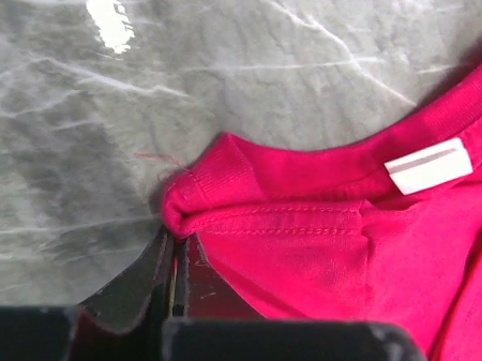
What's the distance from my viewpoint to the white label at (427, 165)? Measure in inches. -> About 6.4 inches
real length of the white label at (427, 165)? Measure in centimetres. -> About 2.9 centimetres
